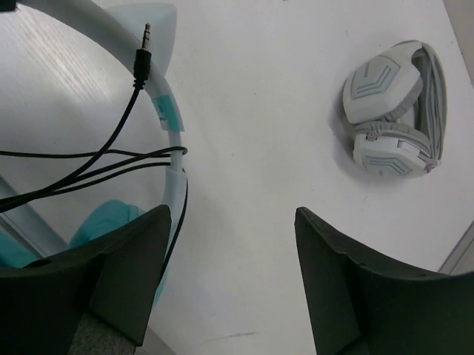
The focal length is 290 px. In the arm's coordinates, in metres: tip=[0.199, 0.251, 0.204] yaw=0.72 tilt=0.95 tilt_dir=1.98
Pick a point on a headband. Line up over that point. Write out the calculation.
Headband: at (164, 96)
Where the gripper would land: (171, 194)
Error right in the picture ≈ -0.030 m
Error up in the picture ≈ 0.065 m
Picture right, in the arm's axes = (cos(yaw), sin(yaw)) = (cos(0.72), sin(0.72)) = (0.752, 0.659)
Picture up, in the arm's axes = (-sin(yaw), cos(yaw)) = (-0.659, 0.752)
Move = error right · picture right + error up · picture up = -0.030 · (0.752, 0.659) + 0.065 · (-0.659, 0.752) = (-0.065, 0.029) m
Goal = tip + move = (0.199, 0.251) + (-0.065, 0.029) = (0.134, 0.280) m
Distance to move = √((-0.065)² + 0.029²) = 0.071 m
Lined up already (within 0.02 m)? 0.071 ≥ 0.02, so no
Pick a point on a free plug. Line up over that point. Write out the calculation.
Free plug: at (144, 49)
Where the gripper would land: (171, 194)
Error right in the picture ≈ -0.043 m
Error up in the picture ≈ 0.087 m
Picture right, in the arm's axes = (cos(yaw), sin(yaw)) = (cos(0.72), sin(0.72)) = (0.752, 0.659)
Picture up, in the arm's axes = (-sin(yaw), cos(yaw)) = (-0.659, 0.752)
Move = error right · picture right + error up · picture up = -0.043 · (0.752, 0.659) + 0.087 · (-0.659, 0.752) = (-0.090, 0.037) m
Goal = tip + move = (0.199, 0.251) + (-0.090, 0.037) = (0.109, 0.288) m
Distance to move = √((-0.090)² + 0.037²) = 0.097 m
Lined up already (within 0.02 m)? 0.097 ≥ 0.02, so no
